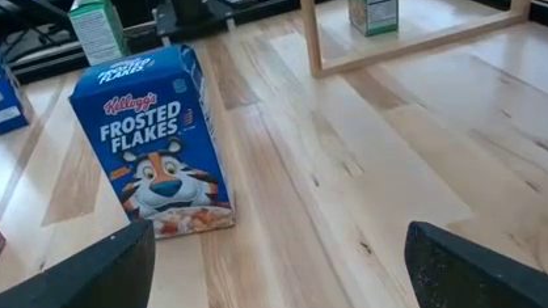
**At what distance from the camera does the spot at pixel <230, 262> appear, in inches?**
Maybe 10.8 inches.

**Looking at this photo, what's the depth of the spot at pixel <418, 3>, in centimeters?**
The depth is 62.5 centimeters.

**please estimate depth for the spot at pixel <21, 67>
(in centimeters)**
Around 69.0 centimeters.

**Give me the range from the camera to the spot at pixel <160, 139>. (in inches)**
About 10.4 inches.

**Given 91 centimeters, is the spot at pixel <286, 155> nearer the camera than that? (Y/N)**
Y

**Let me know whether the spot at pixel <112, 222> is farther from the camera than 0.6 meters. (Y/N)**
N

